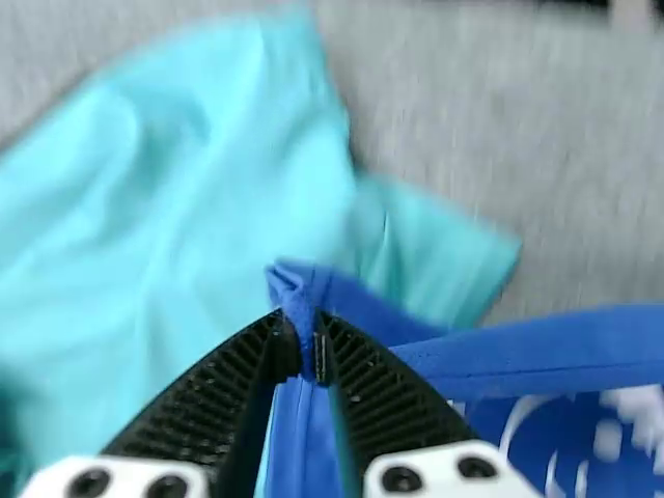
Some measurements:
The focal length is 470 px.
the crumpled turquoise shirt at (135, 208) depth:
245 millimeters
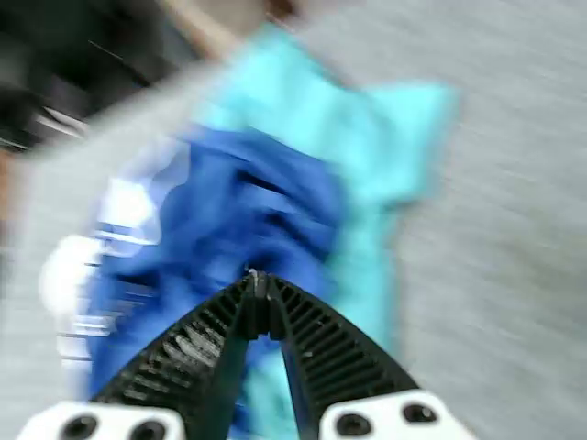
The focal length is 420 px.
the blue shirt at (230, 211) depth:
313 millimeters
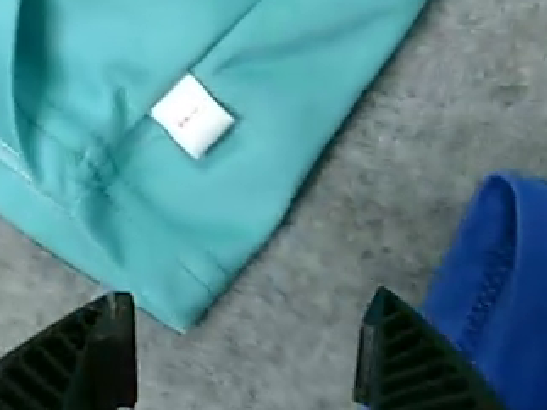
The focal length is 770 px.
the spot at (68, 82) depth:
199 millimeters
